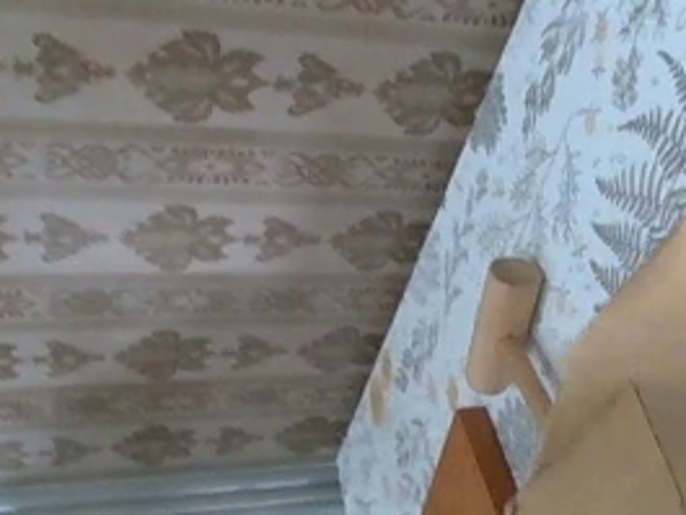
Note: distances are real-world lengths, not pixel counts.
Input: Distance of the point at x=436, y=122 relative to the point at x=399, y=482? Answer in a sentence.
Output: A straight line from the point at x=399, y=482 to the point at x=436, y=122 would be 277mm long.
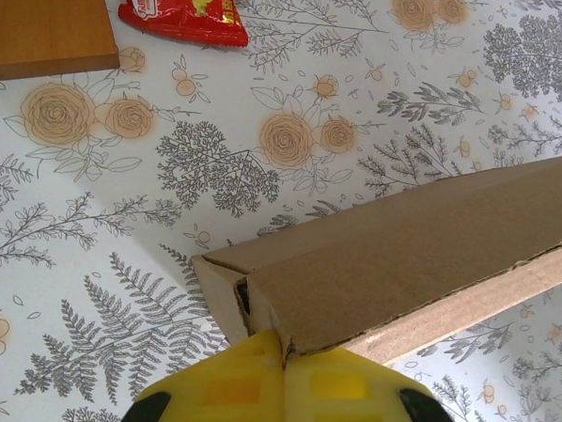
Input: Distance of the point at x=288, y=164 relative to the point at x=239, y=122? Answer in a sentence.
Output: A straight line from the point at x=239, y=122 to the point at x=288, y=164 would be 45mm long.
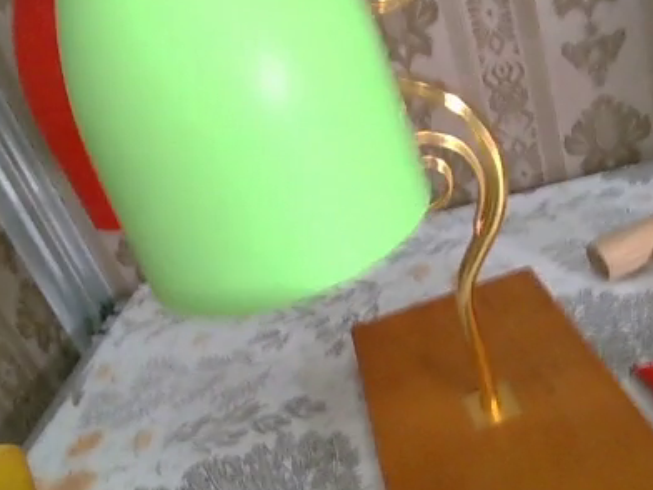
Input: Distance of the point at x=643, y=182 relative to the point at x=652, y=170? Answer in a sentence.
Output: A straight line from the point at x=652, y=170 to the point at x=643, y=182 would be 19mm long.
